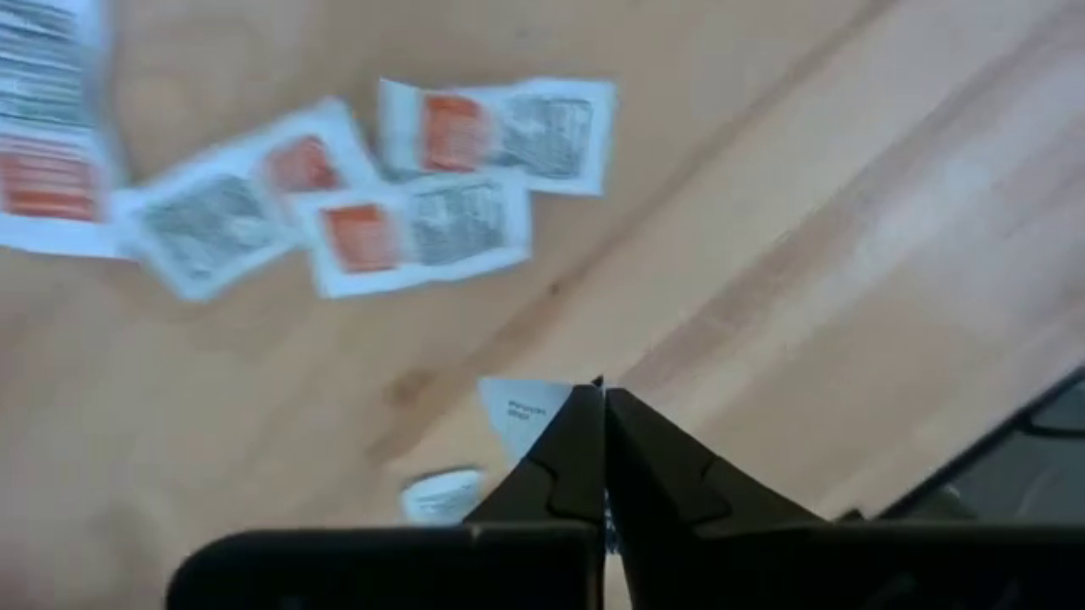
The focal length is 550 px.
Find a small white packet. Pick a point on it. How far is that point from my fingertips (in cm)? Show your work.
Where the fingertips would meet: pixel (597, 406), depth ≈ 11.0 cm
Small white packet: pixel (205, 219), depth ≈ 13.8 cm
Ahead = object depth - fingertip depth = 13.8 - 11.0 = 2.8 cm
Right of the fingertips ≈ -9.6 cm
Down from the fingertips ≈ -4.2 cm
Straight-line distance = sqrt(ahead^2 + right^2 + down^2) = sqrt(2.8^2 + (-9.6)^2 + (-4.2)^2) = 10.8 cm
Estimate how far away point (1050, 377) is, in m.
0.266
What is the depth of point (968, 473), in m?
0.284
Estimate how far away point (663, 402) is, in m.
0.209
